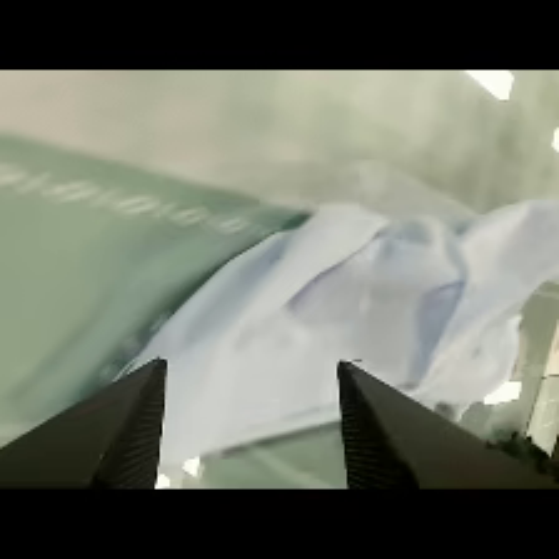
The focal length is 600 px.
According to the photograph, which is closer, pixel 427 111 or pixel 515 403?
pixel 427 111

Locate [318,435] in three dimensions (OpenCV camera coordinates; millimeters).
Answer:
(45, 114, 467)

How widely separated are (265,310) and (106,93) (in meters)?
0.168

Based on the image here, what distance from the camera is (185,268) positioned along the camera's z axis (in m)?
0.320

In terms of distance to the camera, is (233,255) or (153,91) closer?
(153,91)

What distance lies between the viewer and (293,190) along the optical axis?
1.230 feet

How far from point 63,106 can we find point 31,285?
0.252 ft

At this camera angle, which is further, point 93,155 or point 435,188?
point 435,188

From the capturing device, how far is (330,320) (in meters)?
0.441

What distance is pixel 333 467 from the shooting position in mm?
499

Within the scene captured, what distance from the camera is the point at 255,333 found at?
14.83 inches

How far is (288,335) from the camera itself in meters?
0.405

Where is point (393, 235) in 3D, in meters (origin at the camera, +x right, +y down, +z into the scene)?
(0.106, -0.043, 0.478)

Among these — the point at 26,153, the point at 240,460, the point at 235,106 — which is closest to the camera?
the point at 26,153

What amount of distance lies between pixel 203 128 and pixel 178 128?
0.67 inches

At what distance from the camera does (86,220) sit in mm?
269

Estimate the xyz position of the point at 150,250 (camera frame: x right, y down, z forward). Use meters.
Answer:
(-0.055, -0.019, 0.300)

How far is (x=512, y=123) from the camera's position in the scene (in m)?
0.625

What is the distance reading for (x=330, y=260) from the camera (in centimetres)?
41.5

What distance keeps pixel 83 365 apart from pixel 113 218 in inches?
2.80

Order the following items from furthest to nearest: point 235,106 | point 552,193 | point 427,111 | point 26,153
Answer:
point 552,193, point 427,111, point 235,106, point 26,153

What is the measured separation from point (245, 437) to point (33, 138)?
237 mm

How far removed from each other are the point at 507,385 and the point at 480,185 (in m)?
0.351
